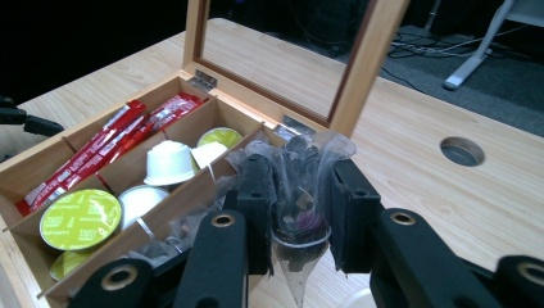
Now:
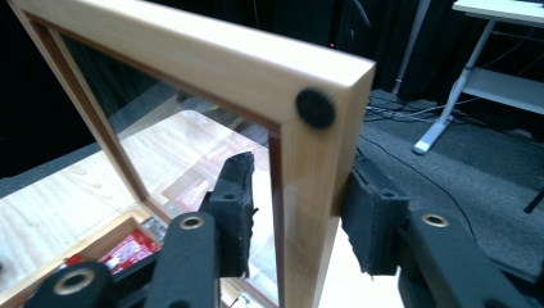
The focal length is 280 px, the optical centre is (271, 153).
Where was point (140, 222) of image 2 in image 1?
[186, 80]
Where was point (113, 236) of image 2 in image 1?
[163, 93]
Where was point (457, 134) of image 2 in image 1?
[494, 68]
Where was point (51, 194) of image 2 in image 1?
[101, 84]
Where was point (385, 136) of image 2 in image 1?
[414, 72]
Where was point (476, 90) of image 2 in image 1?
[523, 16]
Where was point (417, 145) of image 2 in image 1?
[448, 80]
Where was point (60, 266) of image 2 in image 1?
[123, 108]
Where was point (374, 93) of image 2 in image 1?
[403, 29]
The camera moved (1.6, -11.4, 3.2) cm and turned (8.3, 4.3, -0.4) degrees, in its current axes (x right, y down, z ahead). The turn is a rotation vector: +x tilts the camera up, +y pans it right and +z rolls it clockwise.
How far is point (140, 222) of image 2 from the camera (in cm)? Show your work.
Same point in image 1: (186, 80)
Lens distortion: small
Corrected for the turn = (186, 80) rotated by (-8.3, -4.3, 0.4) degrees = (165, 120)
Shift in y = 120 − 222 = -102 px
Pixels from centre = 120 − 153 = -33 px
Depth = (focal length × move down − pixels from centre × move ahead) / shift = (280 × (-11.4) − (-33) × 3.2) / (-102) = (-3192 − (-105.6)) / (-102) = -3086.4 / (-102) = 30.3 cm
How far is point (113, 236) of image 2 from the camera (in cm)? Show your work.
Same point in image 1: (163, 93)
Lens distortion: small
Corrected for the turn = (163, 93) rotated by (-8.3, -4.3, 0.4) degrees = (141, 132)
Shift in y = 132 − 236 = -104 px
Pixels from centre = 132 − 153 = -21 px
Depth = (focal length × move down − pixels from centre × move ahead) / shift = (280 × (-11.4) − (-21) × 3.2) / (-104) = (-3192 − (-67.2)) / (-104) = -3124.8 / (-104) = 30.0 cm
